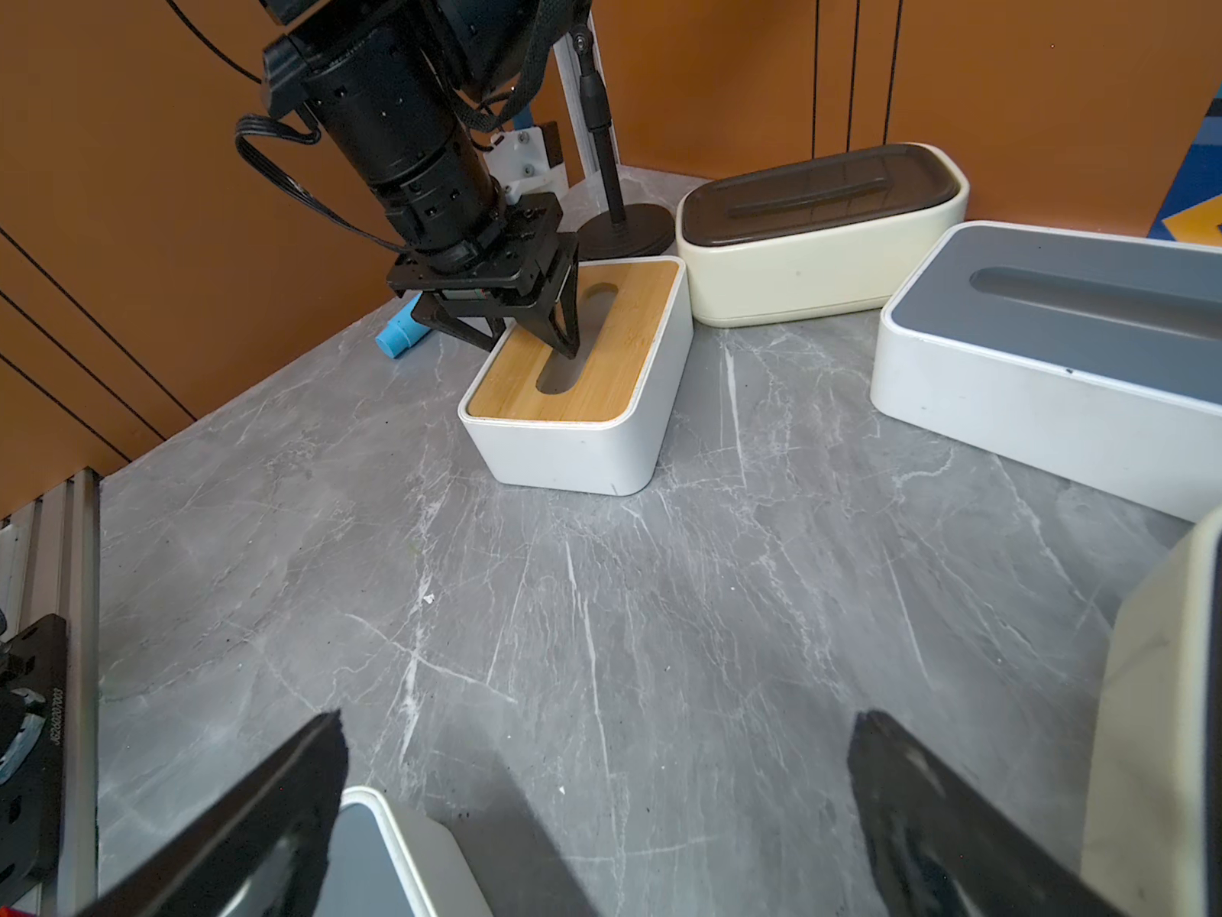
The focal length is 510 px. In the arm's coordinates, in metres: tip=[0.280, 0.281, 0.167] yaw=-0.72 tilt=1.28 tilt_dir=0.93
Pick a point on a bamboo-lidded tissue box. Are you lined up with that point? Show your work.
Bamboo-lidded tissue box: at (566, 422)
Going straight down, the gripper lands at: (698, 890)
Error right in the picture ≈ -0.047 m
Error up in the picture ≈ 0.202 m
Picture right, in the arm's axes = (cos(yaw), sin(yaw)) = (cos(-0.72), sin(-0.72)) = (0.752, -0.659)
Picture up, in the arm's axes = (-sin(yaw), cos(yaw)) = (0.659, 0.752)
Move = error right · picture right + error up · picture up = -0.047 · (0.752, -0.659) + 0.202 · (0.659, 0.752) = (0.098, 0.183) m
Target = tip + move = (0.280, 0.281) + (0.098, 0.183) = (0.378, 0.464) m
Distance to move = √(0.098² + 0.183²) = 0.208 m
Lined up (within 0.02 m)? 0.208 ≥ 0.02, so no
